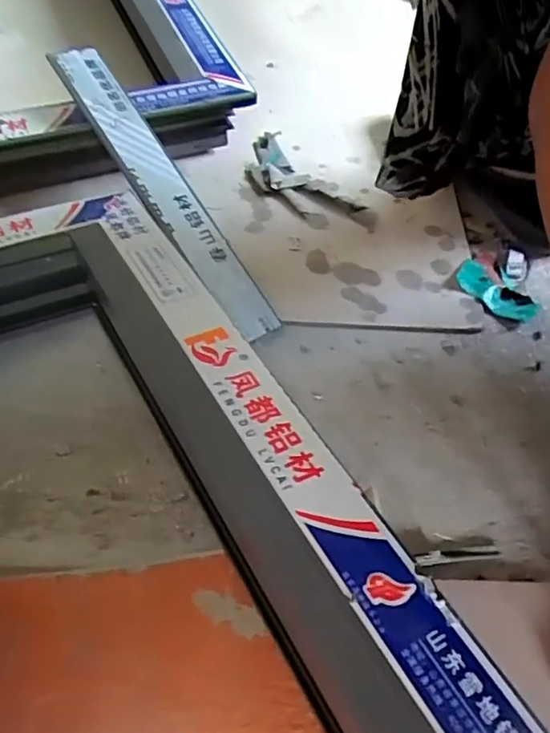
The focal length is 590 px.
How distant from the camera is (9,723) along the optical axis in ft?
1.076

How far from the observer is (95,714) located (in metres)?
0.331

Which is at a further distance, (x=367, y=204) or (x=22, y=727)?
(x=367, y=204)

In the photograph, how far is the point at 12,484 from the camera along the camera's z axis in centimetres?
42.0

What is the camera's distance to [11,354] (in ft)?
1.559

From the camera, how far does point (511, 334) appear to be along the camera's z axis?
532mm

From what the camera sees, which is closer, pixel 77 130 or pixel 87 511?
pixel 87 511

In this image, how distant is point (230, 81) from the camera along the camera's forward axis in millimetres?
579

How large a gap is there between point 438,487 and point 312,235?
0.277 meters

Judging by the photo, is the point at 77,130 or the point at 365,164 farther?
the point at 365,164

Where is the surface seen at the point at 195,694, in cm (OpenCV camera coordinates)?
(-4.6, 18.9, 33.9)

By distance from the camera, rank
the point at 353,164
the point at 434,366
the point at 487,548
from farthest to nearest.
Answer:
the point at 353,164 > the point at 434,366 > the point at 487,548

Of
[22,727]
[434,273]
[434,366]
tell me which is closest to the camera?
[22,727]

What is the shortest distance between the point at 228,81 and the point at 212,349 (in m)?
0.338

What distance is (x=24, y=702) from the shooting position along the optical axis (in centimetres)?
33.5

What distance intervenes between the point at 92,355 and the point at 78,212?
115mm

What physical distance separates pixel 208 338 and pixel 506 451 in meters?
0.253

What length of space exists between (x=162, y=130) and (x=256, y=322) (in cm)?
23.6

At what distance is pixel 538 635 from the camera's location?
0.371 meters

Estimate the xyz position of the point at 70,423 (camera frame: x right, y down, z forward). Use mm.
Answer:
(-156, 44, 449)

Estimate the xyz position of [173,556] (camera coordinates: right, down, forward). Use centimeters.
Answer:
(-6.8, 12.8, 39.7)

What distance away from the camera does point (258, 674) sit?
0.343 m
